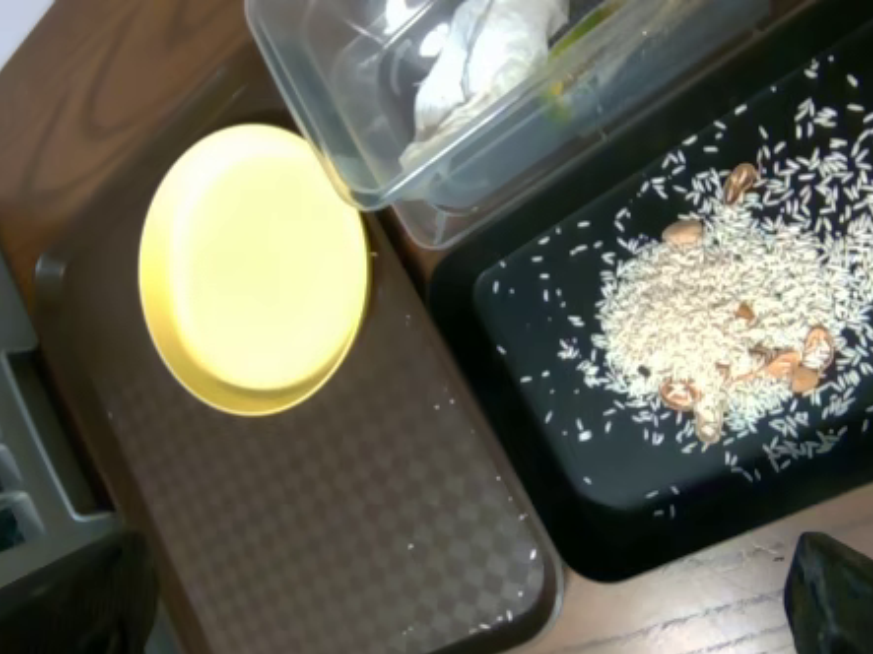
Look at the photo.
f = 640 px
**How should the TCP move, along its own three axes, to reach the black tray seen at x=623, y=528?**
right: 0.085m / down: 0.159m / forward: 0.204m

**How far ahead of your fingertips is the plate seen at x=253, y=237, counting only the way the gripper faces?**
0.346m

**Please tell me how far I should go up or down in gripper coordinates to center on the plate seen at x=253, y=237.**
down: 0.036m

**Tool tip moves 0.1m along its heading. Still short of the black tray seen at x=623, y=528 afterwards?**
yes

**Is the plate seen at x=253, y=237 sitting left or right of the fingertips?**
left

